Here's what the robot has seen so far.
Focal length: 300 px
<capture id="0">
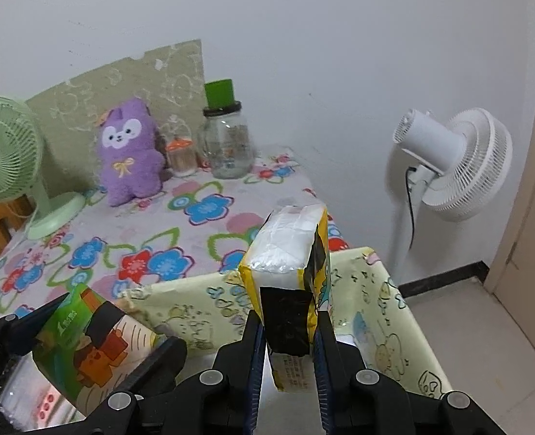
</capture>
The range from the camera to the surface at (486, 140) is 0.471 m.
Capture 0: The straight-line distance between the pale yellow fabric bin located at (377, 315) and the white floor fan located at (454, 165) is 0.530 m.
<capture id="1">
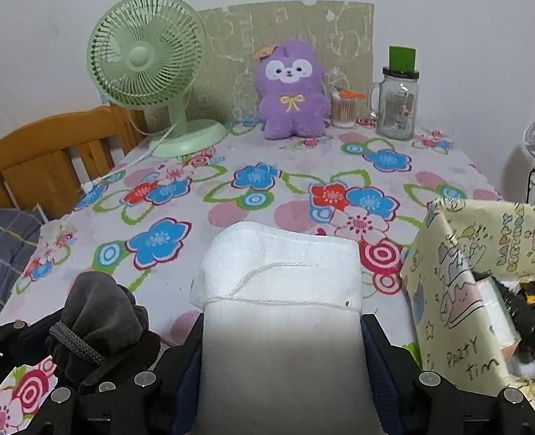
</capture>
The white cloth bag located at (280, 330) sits 0.094 m from the camera.
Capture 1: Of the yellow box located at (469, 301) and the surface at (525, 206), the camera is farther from the surface at (525, 206).
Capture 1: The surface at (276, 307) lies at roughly 0.099 m from the camera.
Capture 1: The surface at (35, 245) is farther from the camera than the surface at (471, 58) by 0.200 m.
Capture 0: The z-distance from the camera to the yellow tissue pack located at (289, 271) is 0.092 m.
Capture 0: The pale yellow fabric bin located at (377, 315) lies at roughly 0.186 m from the camera.
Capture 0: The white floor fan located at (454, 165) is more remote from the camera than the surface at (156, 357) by 0.447 m.
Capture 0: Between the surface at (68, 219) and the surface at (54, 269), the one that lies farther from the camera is the surface at (68, 219).
